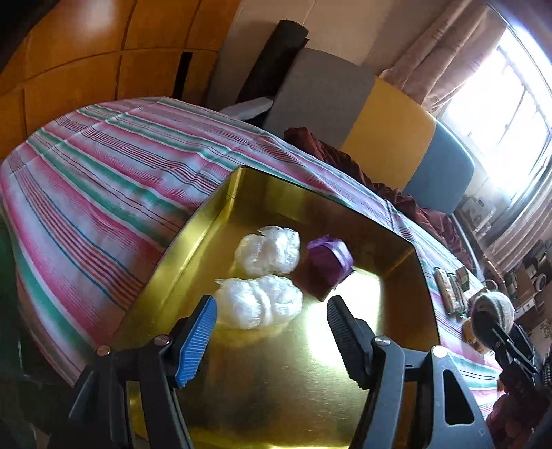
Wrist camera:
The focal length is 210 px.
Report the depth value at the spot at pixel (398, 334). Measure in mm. Seen from the camera, the spot at pixel (398, 334) lies at a depth of 216 mm.
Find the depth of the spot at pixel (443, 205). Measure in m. The camera is separated from the spot at pixel (443, 205) by 0.862 m.
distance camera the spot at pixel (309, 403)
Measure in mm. Measured from the camera, the spot at pixel (309, 403) is 142 mm away.
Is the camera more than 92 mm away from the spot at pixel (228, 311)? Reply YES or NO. YES
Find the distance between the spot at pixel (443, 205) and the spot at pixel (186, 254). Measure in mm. The spot at pixel (443, 205) and the spot at pixel (186, 254) are 1244 mm apart.
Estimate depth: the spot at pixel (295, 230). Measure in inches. The camera sees the spot at pixel (295, 230) at a depth of 10.9 in.
